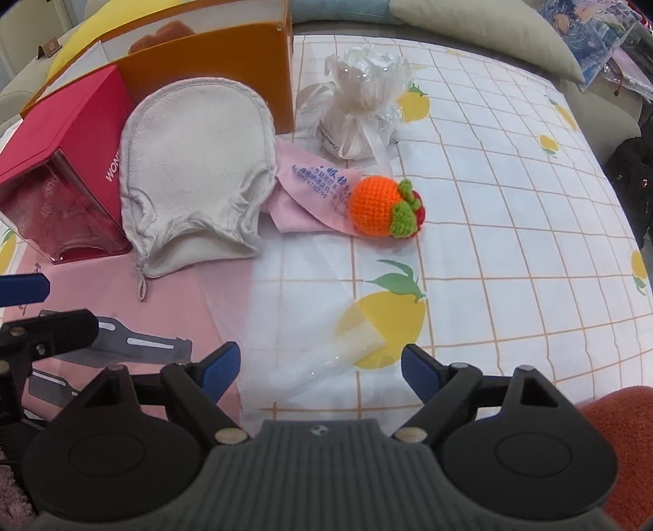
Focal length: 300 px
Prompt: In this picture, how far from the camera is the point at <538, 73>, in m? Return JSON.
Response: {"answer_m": 0.391}

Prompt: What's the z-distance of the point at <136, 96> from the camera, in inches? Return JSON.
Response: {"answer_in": 7.5}

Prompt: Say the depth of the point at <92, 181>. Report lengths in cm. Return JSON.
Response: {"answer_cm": 15.5}

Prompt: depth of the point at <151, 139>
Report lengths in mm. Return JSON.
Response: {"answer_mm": 192}

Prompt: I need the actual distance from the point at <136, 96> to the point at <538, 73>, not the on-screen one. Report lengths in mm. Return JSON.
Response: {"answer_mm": 669}

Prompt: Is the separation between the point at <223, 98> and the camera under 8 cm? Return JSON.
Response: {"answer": false}

